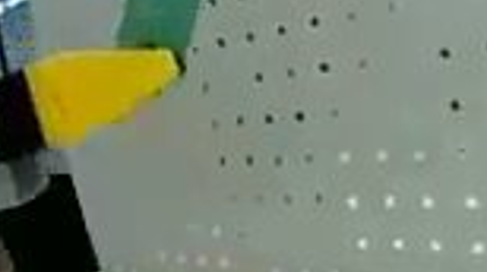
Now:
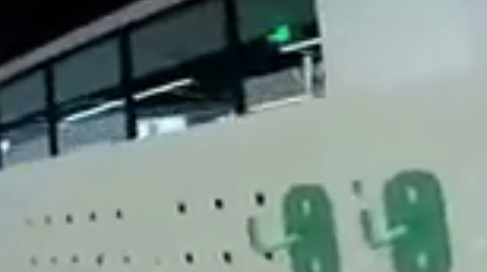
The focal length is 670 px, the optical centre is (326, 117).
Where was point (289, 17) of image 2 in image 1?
out of view
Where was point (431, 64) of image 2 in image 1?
out of view
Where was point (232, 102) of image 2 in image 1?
out of view
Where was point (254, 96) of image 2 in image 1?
out of view
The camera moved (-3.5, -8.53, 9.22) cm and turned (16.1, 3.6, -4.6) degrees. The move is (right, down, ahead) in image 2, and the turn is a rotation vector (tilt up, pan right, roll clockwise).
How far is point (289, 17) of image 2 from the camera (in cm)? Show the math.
In image 1: out of view, so can't triangulate
Estimated depth ~ 389.9 cm
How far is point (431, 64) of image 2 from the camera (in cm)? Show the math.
In image 1: out of view, so can't triangulate
Estimated depth ~ 273.8 cm
